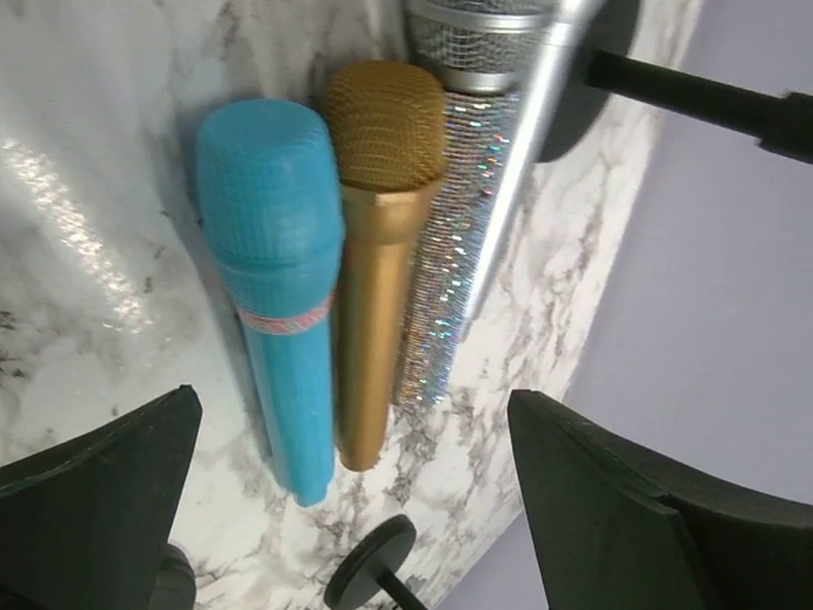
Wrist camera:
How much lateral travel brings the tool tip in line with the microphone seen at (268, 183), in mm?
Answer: Left by 24 mm
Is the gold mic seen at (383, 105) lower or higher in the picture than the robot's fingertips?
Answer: Higher
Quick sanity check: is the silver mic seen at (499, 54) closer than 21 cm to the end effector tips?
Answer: Yes
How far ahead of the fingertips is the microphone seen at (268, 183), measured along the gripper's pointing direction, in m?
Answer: 0.044 m
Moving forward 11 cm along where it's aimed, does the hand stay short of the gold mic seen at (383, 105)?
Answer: No
